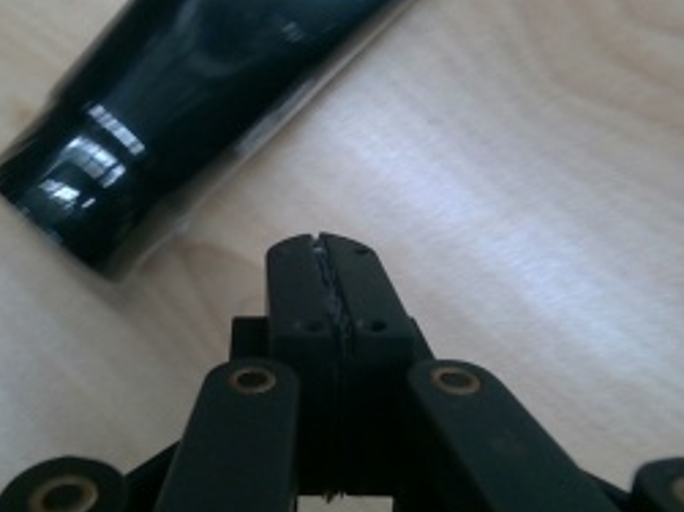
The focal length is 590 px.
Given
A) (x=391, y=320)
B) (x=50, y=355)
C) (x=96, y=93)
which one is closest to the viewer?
(x=391, y=320)

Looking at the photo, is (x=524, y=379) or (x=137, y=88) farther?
(x=524, y=379)

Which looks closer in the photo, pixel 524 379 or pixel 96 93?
pixel 96 93

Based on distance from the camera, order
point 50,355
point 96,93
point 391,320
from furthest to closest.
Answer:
point 50,355 > point 96,93 > point 391,320

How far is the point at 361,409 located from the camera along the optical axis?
80 millimetres

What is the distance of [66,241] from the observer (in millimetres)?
111

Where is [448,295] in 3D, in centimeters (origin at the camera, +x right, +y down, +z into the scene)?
(2.6, 1.0, 15.5)

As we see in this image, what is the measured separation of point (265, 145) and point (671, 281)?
108 mm

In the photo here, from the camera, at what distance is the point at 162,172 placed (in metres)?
0.120

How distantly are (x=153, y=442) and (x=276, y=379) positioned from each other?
9.0 centimetres

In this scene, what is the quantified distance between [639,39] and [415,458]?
137 mm

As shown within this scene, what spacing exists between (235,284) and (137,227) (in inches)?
1.46

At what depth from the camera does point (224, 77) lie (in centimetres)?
12.5

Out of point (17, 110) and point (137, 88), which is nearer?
point (137, 88)

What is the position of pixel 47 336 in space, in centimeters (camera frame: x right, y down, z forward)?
(-7.6, 2.1, 14.5)

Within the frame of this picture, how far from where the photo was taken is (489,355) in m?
0.156

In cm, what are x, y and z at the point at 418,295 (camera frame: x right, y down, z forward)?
(1.9, 1.0, 15.4)

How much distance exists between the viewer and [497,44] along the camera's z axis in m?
0.158

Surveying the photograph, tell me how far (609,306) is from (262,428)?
0.122m

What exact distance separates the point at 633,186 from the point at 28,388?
0.163 metres

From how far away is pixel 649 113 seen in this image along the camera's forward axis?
0.161m

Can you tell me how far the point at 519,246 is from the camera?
0.157 m

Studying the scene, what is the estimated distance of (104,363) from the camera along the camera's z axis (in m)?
0.146
